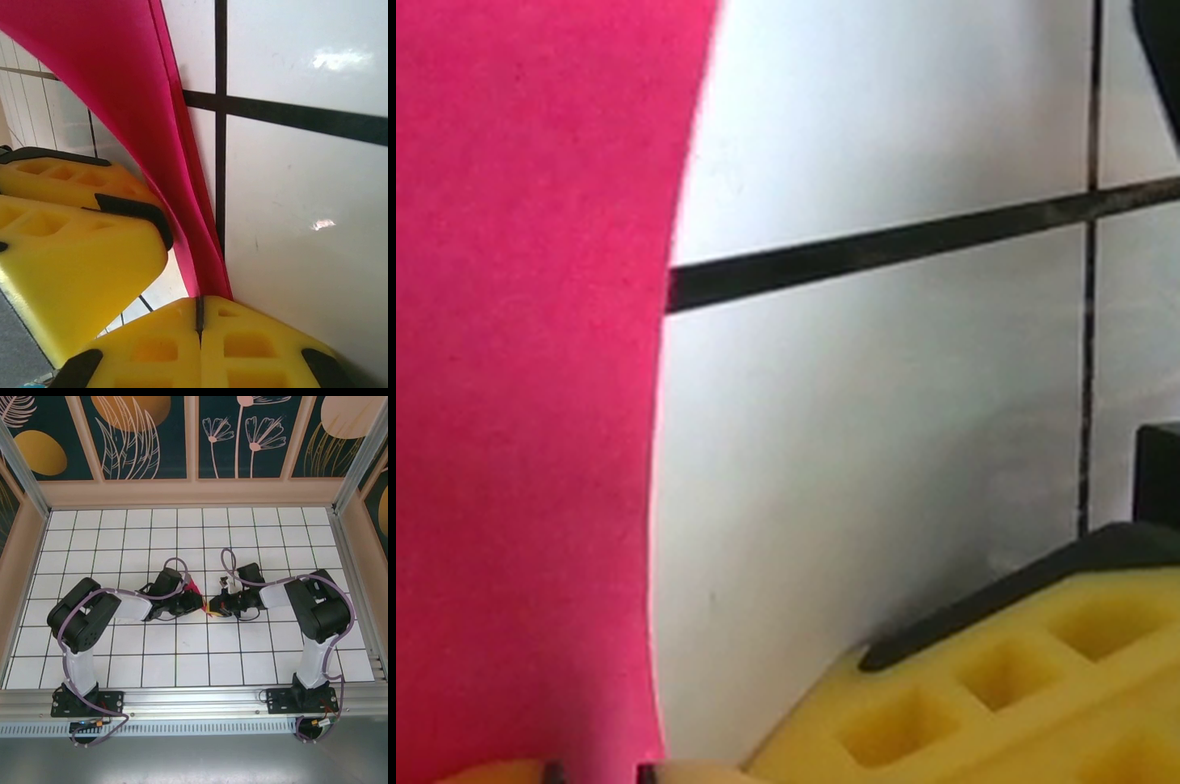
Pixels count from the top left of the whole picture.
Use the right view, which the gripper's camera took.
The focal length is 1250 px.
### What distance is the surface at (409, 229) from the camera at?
about 0.079 metres

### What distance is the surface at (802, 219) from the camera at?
about 0.122 metres

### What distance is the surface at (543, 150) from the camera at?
about 0.090 metres

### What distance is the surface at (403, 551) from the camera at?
about 0.081 metres

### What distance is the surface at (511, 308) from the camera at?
about 0.087 metres

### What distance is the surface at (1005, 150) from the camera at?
about 0.156 metres

